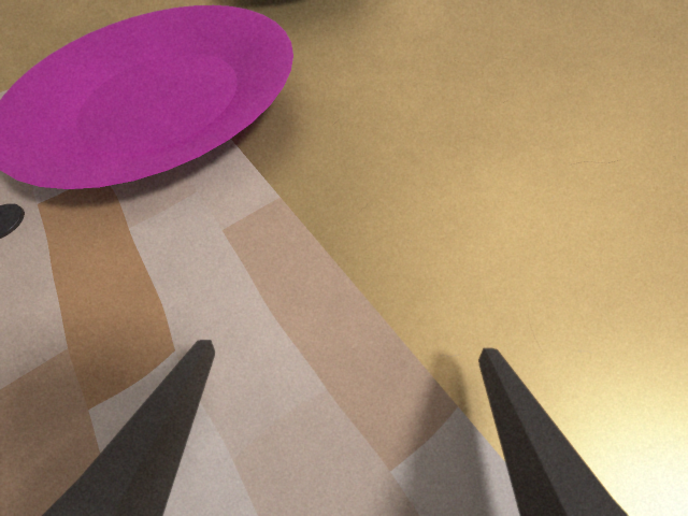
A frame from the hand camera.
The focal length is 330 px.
- What's the depth to the plate near (141, 96)? A rough figure will do.
- 212 millimeters.
- Depth-wise, point (13, 98) or point (605, 131): which comes first?
- Point (605, 131).
- Determine the distance from the plate near (141, 96) to point (605, 131). A rough figure will do.
- 267 millimeters.
- If I'm looking through this camera, how far away is point (560, 163)? A rough figure will do.
- 157 millimeters.
- Need to know the nearer one: point (352, 147) or point (82, 108).
- Point (352, 147).
- i need the depth for point (100, 63)
A rough figure will do.
- 228 millimeters.
- Say whether point (218, 149) is located less than 100 millimeters from the camera that shot this.
- No.
